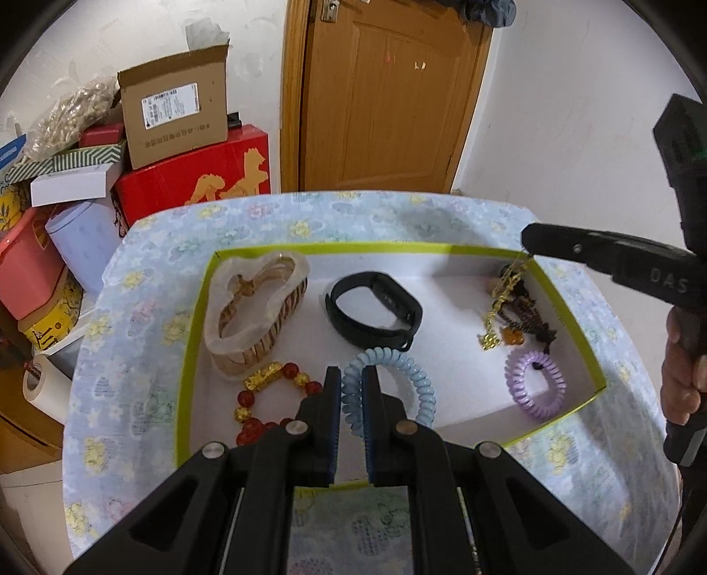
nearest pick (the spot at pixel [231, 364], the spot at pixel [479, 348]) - The spot at pixel [231, 364].
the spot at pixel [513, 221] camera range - 333 mm.
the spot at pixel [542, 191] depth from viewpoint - 900 mm.
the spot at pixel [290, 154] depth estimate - 767 mm.
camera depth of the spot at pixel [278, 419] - 136 mm.
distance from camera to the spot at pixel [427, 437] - 73 mm.
